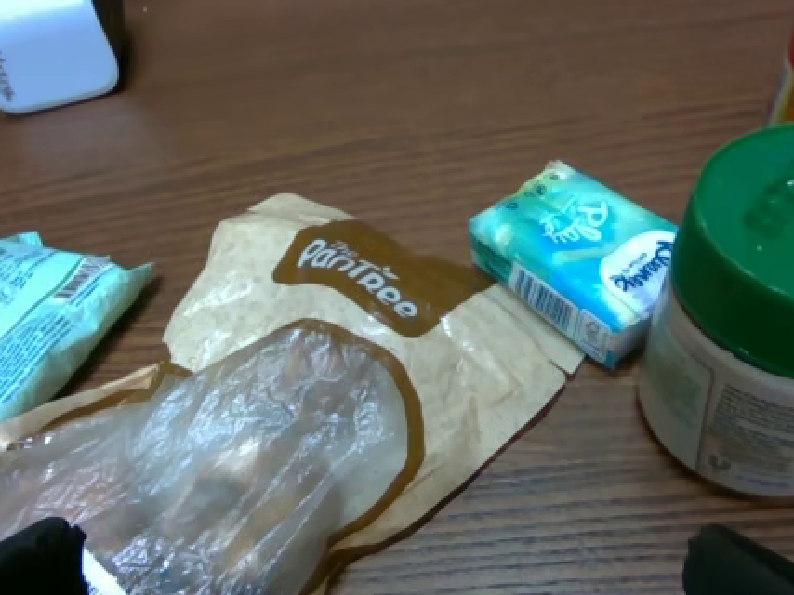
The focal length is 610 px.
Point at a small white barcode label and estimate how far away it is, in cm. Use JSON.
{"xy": [538, 294], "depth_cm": 21.5}
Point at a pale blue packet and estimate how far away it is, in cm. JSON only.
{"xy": [566, 240], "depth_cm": 21.7}
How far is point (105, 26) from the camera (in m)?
0.377
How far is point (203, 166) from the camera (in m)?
0.328
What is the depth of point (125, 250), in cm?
29.2
